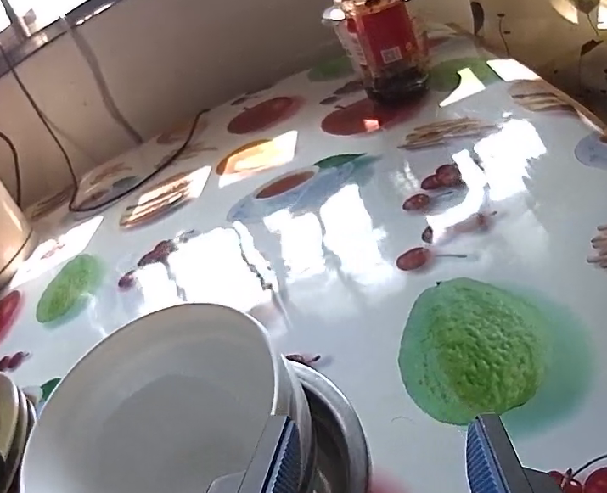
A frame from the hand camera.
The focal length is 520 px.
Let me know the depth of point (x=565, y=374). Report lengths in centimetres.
Approx. 20.3 centimetres.
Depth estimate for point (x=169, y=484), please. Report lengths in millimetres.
Approx. 169 millimetres.
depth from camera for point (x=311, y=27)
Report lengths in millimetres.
Approx. 673 millimetres.
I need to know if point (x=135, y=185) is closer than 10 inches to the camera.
No.
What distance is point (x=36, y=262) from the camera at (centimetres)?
Approx. 54.4 centimetres.
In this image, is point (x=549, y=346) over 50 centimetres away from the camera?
No.
